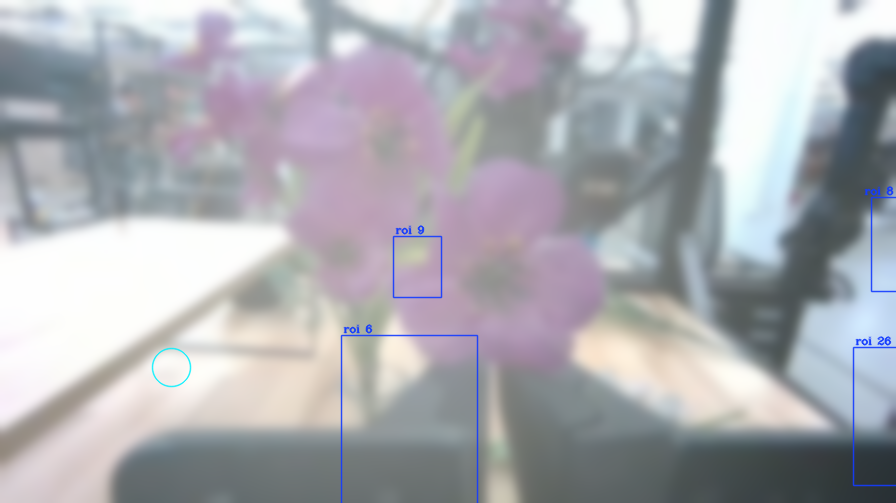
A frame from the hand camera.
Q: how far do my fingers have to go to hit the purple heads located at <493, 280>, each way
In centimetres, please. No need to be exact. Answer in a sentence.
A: The three-part move needed to put the fingertips on the purple heads located at <493, 280> is 0 cm left, 2 cm up and 1 cm back.
